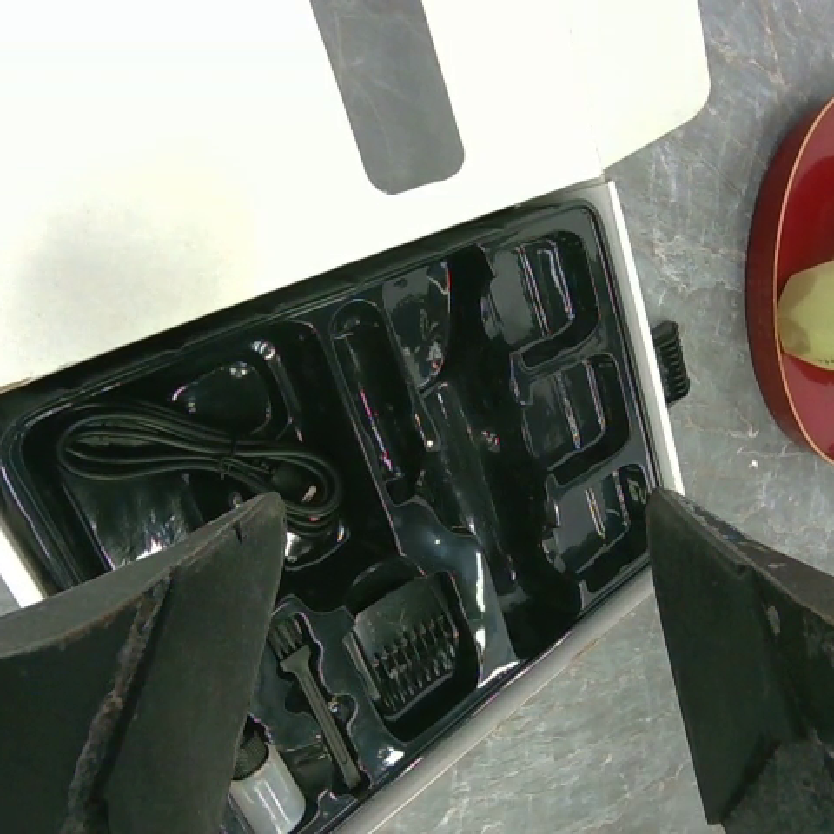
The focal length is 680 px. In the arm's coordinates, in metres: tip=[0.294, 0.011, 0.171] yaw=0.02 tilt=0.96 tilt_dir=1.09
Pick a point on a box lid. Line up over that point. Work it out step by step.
Box lid: at (127, 169)
Spot straight below the gripper: (264, 445)
Gap right in the picture ≈ -0.050 m
Gap up in the picture ≈ 0.087 m
Picture right, in the arm's axes = (cos(yaw), sin(yaw)) = (cos(0.02), sin(0.02)) = (1.000, 0.020)
Picture up, in the arm's axes = (-sin(yaw), cos(yaw)) = (-0.020, 1.000)
Move = gap right × picture right + gap up × picture up = -0.050 × (1.000, 0.020) + 0.087 × (-0.020, 1.000) = (-0.052, 0.086) m
Target = tip + move = (0.294, 0.011) + (-0.052, 0.086) = (0.242, 0.097) m
Length of the move = √((-0.052)² + 0.086²) = 0.100 m
Lined up to begin with (within 0.02 m)? 0.100 ≥ 0.02, so no
